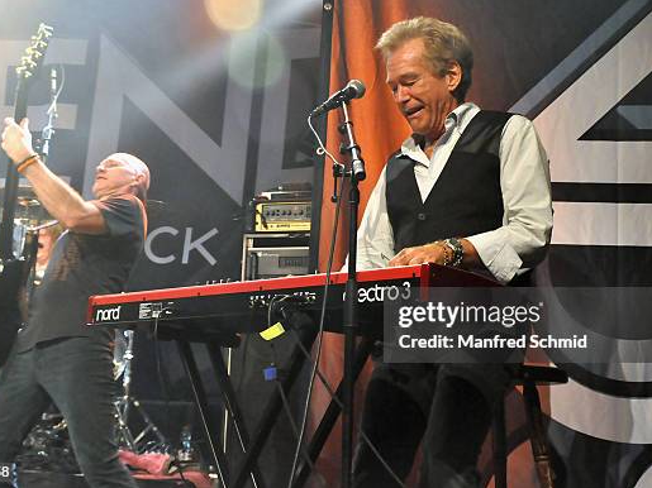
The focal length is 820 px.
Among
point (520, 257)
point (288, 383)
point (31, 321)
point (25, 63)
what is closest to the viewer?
point (520, 257)

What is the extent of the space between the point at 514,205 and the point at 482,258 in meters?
0.19

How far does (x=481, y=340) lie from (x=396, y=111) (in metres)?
1.90

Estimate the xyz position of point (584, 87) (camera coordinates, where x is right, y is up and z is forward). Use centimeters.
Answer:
(111, 67, 357)

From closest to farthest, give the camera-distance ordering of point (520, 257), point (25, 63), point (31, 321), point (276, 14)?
point (520, 257) < point (31, 321) < point (25, 63) < point (276, 14)

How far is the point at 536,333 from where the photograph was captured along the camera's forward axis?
3377 mm

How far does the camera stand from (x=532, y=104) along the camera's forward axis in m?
3.63

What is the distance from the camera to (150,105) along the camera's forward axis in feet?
16.5

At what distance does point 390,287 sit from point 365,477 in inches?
23.6

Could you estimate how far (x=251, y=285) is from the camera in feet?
7.46

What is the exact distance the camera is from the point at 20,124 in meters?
3.73

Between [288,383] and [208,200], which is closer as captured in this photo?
[288,383]

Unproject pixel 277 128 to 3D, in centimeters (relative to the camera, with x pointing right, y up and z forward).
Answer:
(-30, 72, 513)

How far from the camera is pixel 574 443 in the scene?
3.38 meters

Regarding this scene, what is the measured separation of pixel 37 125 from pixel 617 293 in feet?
10.8

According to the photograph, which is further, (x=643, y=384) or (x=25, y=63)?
(x=25, y=63)

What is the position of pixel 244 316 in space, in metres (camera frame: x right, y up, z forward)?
(-0.23, -0.21, 2.37)

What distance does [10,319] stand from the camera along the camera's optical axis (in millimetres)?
3489

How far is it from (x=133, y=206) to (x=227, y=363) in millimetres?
963

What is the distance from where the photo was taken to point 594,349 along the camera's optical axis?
3402 mm

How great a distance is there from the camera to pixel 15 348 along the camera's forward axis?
331cm

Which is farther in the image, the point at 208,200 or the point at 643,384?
the point at 208,200

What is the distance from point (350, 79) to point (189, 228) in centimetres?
181
